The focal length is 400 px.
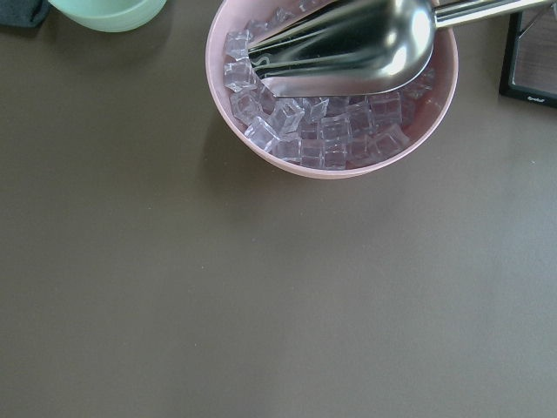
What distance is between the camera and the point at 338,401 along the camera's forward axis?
35.5cm

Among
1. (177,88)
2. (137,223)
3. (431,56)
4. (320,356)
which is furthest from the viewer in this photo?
(177,88)

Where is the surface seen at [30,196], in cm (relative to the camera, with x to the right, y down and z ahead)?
(-24.4, -1.1, 39.3)

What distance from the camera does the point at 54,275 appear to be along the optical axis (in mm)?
378

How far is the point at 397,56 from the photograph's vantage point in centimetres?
30.3

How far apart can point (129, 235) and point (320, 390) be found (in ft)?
0.746

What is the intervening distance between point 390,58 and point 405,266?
0.187m

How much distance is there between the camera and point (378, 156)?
0.332 m

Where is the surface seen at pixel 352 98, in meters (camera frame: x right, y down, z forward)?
(0.063, -0.094, 0.348)

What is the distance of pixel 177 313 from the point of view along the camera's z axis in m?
0.371

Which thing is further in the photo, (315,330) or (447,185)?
(447,185)

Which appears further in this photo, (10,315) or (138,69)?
(138,69)

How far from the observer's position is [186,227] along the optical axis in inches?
15.22

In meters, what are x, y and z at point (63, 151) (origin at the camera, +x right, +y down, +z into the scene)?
(-0.217, -0.056, 0.403)

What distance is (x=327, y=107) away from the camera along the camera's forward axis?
0.347m

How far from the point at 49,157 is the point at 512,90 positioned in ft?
1.546

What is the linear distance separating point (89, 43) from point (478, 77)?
41.2 centimetres

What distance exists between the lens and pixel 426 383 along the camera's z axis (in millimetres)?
358

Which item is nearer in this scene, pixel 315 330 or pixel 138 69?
pixel 315 330

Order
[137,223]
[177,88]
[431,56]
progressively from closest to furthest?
[431,56] < [137,223] < [177,88]

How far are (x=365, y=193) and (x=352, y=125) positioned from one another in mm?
76

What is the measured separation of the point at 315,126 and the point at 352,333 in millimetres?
189

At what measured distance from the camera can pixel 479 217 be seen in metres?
0.389
